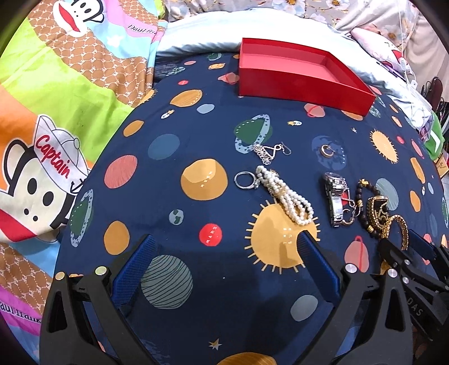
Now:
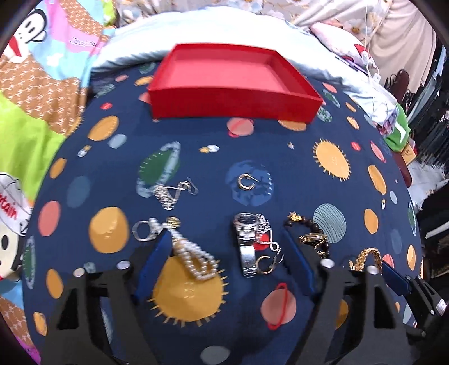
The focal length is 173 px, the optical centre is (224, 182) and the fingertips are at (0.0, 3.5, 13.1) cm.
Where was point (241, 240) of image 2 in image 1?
[333, 189]
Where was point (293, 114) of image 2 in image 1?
[352, 106]
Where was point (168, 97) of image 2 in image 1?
[255, 77]
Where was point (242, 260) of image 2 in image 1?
[332, 210]
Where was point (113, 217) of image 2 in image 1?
[211, 168]
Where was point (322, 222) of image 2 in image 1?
[382, 191]
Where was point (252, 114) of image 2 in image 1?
[322, 102]
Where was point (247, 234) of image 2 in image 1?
[337, 185]
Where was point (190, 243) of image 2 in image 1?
[291, 191]
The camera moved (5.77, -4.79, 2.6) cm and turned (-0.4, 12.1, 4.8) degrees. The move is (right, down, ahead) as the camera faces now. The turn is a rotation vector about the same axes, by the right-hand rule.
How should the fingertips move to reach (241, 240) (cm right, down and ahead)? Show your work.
Same point in image 1: (333, 189)
Lens distortion: large, but it mostly cancels out here
Corrected for the turn = (333, 189) rotated by (0.4, -12.1, -4.8) degrees = (288, 180)
Parallax in y = 180 - 240 = -60 px
Pixels from centre = 180 - 182 = -2 px
Depth = (focal length × move down - pixels from centre × move ahead) / parallax = (173 × (-4.79) - (-2) × 2.6) / (-60) = (-828.67 - (-5.2)) / (-60) = -823.47 / (-60) = 13.7 cm
Right of the camera ≈ 1.4 cm
Down from the camera ≈ 4.8 cm
From the fingertips = (right, down, depth) - fingertips = (1.4, 4.8, 13.7) - (0.0, 3.5, 13.1) = (1.4, 1.3, 0.6) cm
Would the fingertips close on that exact spot? maybe
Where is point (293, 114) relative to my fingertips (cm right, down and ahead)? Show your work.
Same point in image 1: (352, 106)
Lens distortion: too large to triangulate
Depth by eye ≈ 22.4 cm
Right of the camera ≈ 10.0 cm
Down from the camera ≈ -9.9 cm
From the fingertips = (right, down, depth) - fingertips = (10.0, -9.9, 22.4) - (0.0, 3.5, 13.1) = (10.0, -13.4, 9.3) cm
Would the fingertips close on that exact spot? no
